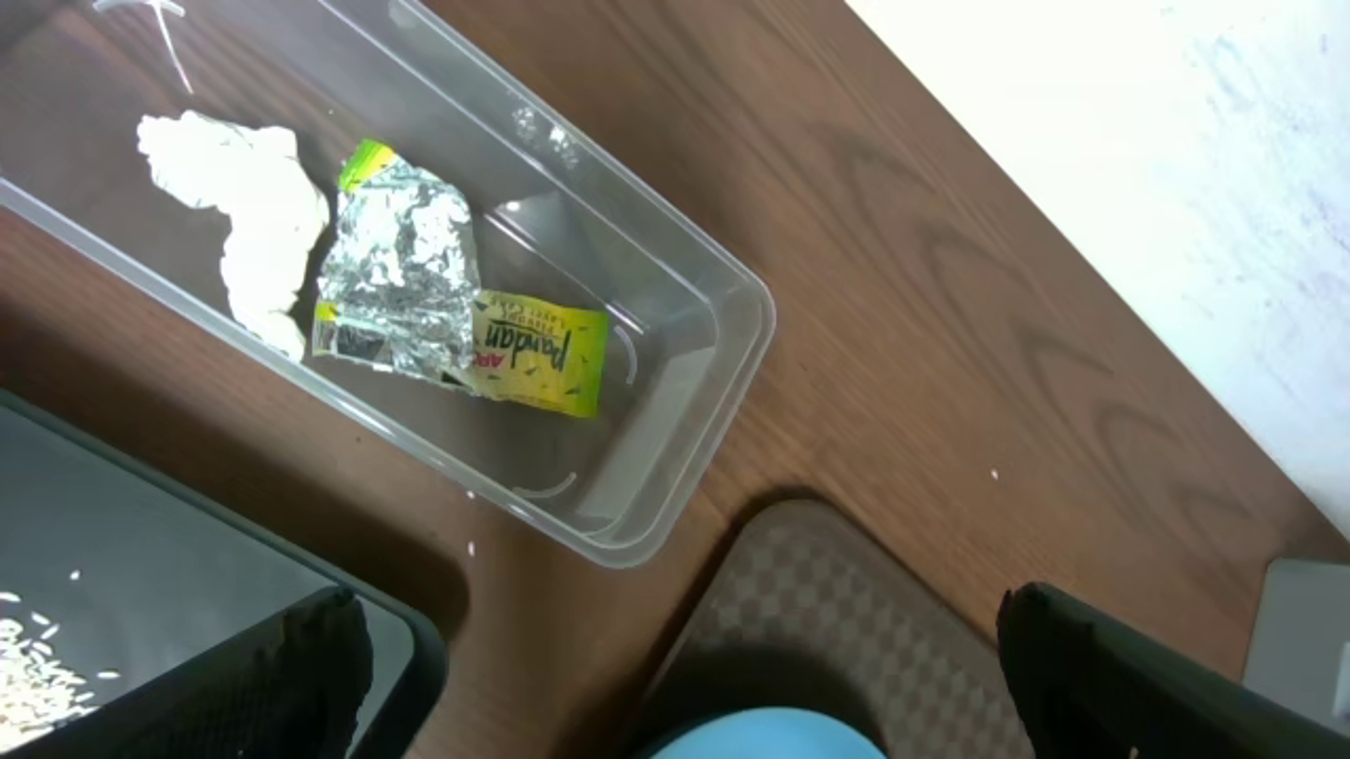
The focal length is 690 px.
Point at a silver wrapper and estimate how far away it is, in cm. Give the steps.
Pixel: (401, 264)
Edges: (391, 370), (409, 164)
Span in the image = sqrt((409 - 391)**2 + (370 - 164)**2) = 207 px
Real span ~ 8.8 cm
Depth = focal length * real span / span in the image = 690 * 8.8 / 207 = 29.3 cm
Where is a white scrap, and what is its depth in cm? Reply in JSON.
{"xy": [222, 165], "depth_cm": 27.1}
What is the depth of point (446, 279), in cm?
30.5
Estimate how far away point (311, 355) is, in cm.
29.3
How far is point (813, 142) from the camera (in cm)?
44.2
